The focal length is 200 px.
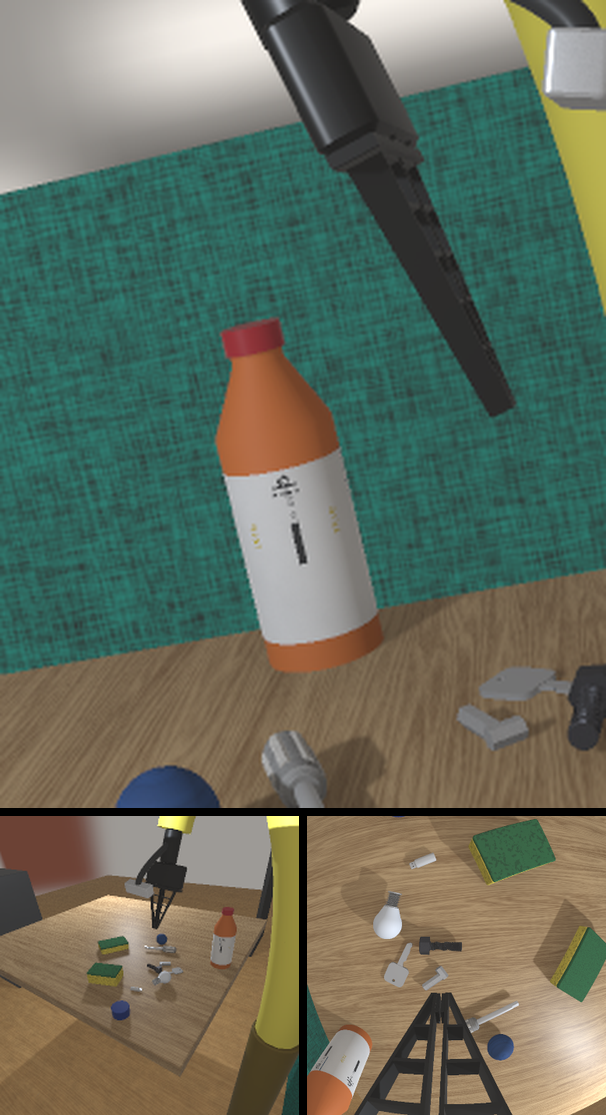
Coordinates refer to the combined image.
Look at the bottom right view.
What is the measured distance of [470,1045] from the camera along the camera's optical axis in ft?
0.270

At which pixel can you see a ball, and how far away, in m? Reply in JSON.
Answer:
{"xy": [500, 1046], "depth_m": 0.248}

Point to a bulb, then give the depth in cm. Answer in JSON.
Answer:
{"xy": [389, 918], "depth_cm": 19.3}

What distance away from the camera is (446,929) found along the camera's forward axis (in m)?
0.233

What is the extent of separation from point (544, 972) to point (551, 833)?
0.663 ft

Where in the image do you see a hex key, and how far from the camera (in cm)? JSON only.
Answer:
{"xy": [435, 978], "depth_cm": 23.9}

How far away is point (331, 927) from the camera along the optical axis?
216 mm

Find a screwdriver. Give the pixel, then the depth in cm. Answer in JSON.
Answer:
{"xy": [475, 1023], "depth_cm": 25.2}

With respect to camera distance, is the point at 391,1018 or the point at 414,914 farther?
the point at 391,1018

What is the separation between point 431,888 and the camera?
21.7cm

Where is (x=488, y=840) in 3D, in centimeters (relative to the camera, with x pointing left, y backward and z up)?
(-3.4, -17.4, 13.2)

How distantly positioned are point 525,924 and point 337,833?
0.912ft

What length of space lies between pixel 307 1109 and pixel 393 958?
0.207 metres

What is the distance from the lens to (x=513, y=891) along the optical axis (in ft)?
0.743

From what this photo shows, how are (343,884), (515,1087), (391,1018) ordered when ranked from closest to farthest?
(343,884), (391,1018), (515,1087)

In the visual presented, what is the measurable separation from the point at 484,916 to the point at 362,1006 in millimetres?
204

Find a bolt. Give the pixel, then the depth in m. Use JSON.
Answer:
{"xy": [429, 945], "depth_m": 0.221}

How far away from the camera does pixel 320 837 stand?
0.587 feet

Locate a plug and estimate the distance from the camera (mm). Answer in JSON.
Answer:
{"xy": [423, 860], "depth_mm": 200}

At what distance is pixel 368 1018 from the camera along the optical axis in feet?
0.839

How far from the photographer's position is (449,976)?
0.249 m

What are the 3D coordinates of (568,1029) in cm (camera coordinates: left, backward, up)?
(-20.0, -29.8, -11.5)
